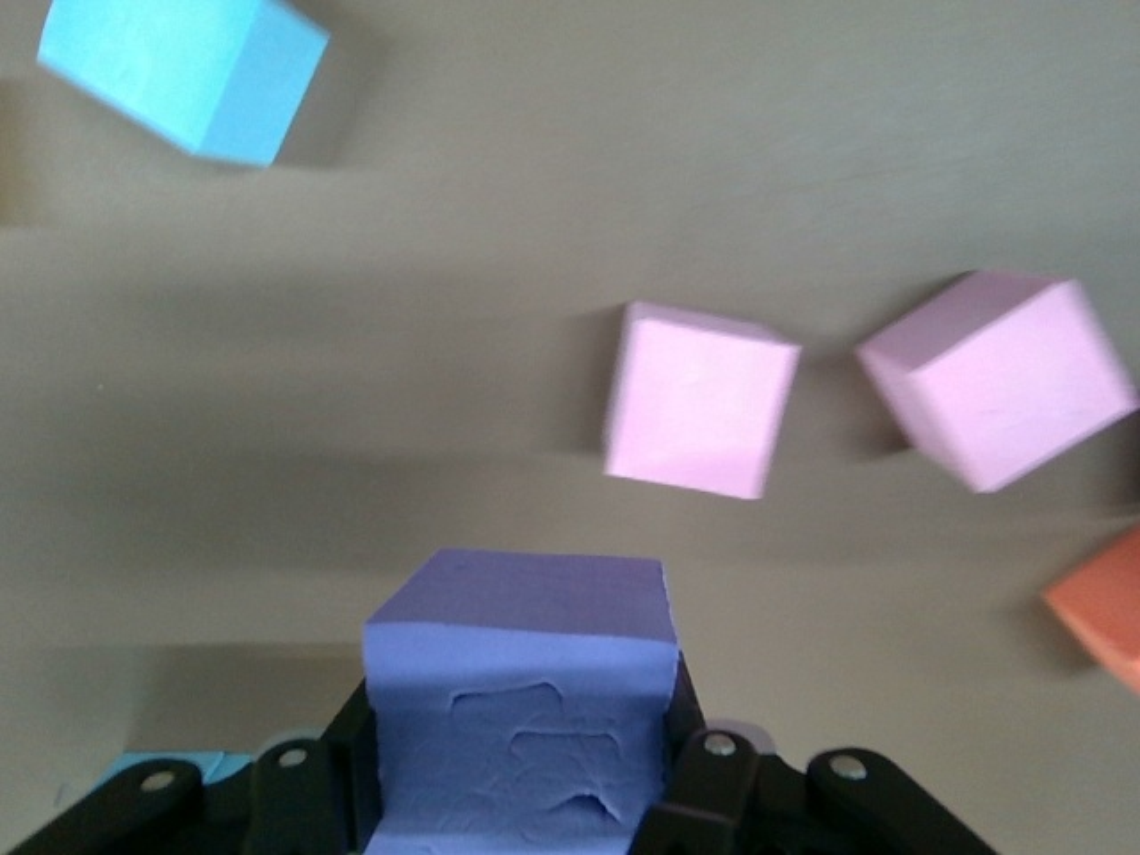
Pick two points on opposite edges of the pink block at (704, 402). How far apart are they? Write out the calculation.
Real size: about 6.5 cm
Edges: (615, 386), (781, 416)
Apparent size = sqrt((781 - 615)^2 + (416 - 386)^2) = 169 px
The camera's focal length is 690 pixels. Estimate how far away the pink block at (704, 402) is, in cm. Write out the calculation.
Depth = focal length * real size / apparent size = 690 * 6.5 / 169 = 26.5 cm
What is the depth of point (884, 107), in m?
0.286
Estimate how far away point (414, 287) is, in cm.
31.4
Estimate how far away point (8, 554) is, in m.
0.359
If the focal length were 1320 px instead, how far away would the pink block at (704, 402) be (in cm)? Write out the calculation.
Depth = focal length * real size / apparent size = 1320 * 6.5 / 169 = 50.8 cm
